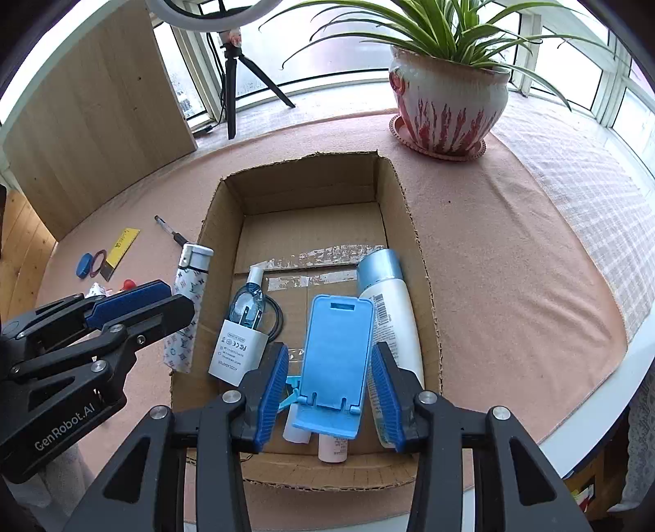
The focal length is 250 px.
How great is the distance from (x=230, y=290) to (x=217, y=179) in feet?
0.672

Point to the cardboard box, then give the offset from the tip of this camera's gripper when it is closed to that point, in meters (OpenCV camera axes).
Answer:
(307, 184), offset (-0.023, -0.138, 0.114)

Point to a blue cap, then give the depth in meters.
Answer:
(379, 267), 0.185 meters

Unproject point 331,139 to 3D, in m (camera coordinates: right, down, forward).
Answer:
(0.004, -0.217, 0.337)

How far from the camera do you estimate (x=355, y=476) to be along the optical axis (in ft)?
0.396

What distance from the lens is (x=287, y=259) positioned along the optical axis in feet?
0.790

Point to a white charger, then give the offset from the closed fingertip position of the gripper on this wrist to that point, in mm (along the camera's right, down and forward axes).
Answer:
[237,348], offset (-70, 12, 49)

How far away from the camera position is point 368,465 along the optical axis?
14.1 cm

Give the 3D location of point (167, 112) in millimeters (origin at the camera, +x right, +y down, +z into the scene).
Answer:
(-303, -321, 317)

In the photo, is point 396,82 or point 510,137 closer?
point 396,82

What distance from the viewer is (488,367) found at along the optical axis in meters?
0.176

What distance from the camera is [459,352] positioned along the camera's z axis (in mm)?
187

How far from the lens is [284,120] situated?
1.304 feet

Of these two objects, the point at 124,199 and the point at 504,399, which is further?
the point at 124,199

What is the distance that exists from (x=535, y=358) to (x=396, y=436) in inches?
7.94

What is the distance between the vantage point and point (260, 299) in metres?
0.215

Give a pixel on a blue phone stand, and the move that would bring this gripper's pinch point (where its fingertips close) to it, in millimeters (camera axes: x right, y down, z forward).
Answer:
[336, 348], offset (2, -6, -11)

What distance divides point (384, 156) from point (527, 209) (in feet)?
0.684

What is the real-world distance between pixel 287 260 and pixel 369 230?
3.38 inches

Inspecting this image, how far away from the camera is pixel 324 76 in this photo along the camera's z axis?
44.9 cm

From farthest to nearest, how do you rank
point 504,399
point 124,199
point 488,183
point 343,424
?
1. point 124,199
2. point 488,183
3. point 504,399
4. point 343,424
